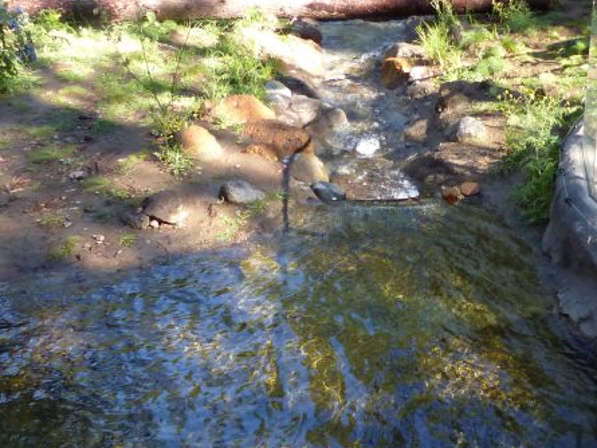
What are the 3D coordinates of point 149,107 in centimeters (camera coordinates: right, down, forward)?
(-163, -128, 1172)

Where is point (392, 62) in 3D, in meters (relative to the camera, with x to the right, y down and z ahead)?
(1.24, -2.11, 13.35)

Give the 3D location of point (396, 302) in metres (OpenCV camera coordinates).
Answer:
(0.78, 0.62, 7.92)

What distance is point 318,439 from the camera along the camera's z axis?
6.40m

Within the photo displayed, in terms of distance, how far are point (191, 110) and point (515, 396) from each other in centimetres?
593

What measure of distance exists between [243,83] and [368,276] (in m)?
4.56

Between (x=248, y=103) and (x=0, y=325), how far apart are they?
4323 millimetres

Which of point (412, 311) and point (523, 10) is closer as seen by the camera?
point (412, 311)

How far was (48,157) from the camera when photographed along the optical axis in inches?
422

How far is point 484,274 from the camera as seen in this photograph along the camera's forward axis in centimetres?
830

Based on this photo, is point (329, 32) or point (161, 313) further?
point (329, 32)

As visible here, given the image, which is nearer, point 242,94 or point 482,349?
point 482,349

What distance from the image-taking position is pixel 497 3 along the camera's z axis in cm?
1427

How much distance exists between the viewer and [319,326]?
7698 millimetres

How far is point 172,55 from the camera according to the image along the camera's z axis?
13.3 m

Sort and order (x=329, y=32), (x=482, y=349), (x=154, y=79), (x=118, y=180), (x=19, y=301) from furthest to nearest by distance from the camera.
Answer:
(x=329, y=32), (x=154, y=79), (x=118, y=180), (x=19, y=301), (x=482, y=349)

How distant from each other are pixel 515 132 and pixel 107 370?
5103 mm

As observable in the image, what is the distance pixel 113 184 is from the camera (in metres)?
10.2

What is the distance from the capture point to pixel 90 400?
7046 millimetres

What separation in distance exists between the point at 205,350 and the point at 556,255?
3.00 meters

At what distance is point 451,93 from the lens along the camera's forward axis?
11.7 m

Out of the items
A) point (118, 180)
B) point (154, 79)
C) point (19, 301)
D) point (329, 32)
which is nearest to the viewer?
point (19, 301)

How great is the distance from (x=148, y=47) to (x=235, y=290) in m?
5.82
